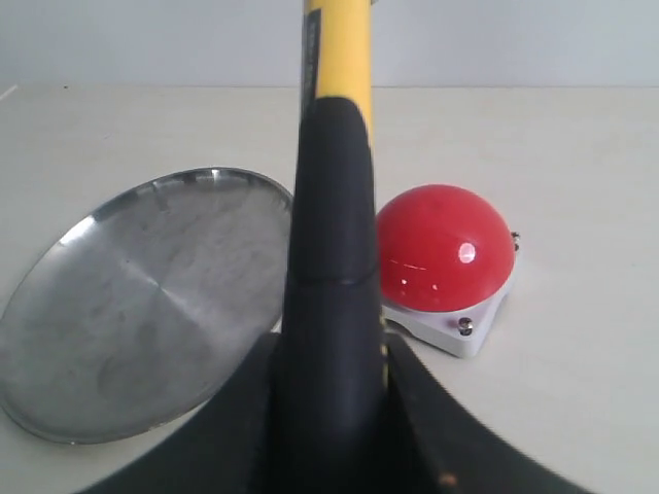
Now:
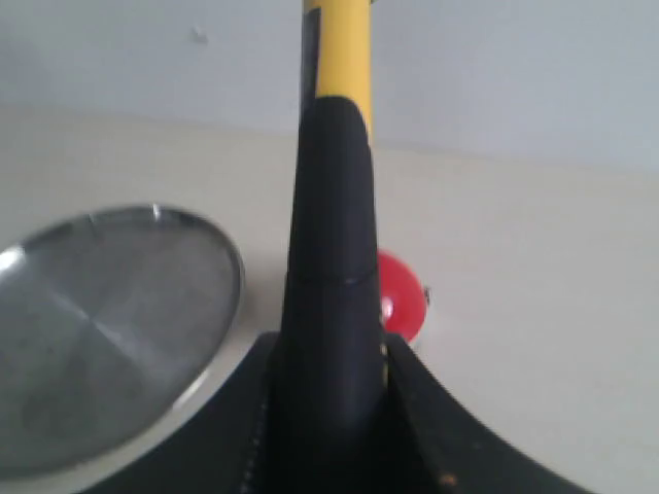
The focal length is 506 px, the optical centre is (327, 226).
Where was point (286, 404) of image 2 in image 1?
on the gripper
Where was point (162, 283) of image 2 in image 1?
[226, 246]
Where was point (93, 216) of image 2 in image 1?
[157, 183]
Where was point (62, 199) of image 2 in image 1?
[128, 171]
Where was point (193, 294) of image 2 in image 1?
[257, 255]
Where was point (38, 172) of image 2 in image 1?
[106, 147]
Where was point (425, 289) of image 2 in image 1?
[513, 234]
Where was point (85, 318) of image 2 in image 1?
[154, 285]
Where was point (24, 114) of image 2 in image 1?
[91, 94]
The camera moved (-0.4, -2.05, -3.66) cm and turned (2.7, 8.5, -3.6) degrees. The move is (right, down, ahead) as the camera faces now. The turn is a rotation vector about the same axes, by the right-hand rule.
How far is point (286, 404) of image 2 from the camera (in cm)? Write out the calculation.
Match in image 1: it moves with the camera, so can't triangulate
Estimated depth ≈ 8.5 cm
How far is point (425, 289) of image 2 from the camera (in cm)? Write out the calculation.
Match in image 1: (513, 234)
Lens distortion: small
Without the rotation = (513, 234) rotated by (-2.7, -8.5, 3.6) degrees = (430, 266)
Disparity in y = 266 − 289 = -23 px
Pixels from centre = 266 − 226 = 40 px
Depth = (focal length × move down − pixels from centre × move ahead) ÷ disparity = (506 × (-2.05) − 40 × (-3.66)) ÷ (-23) = (-1037.3 − (-146.4)) ÷ (-23) = -890.9 ÷ (-23) = 38.7 cm
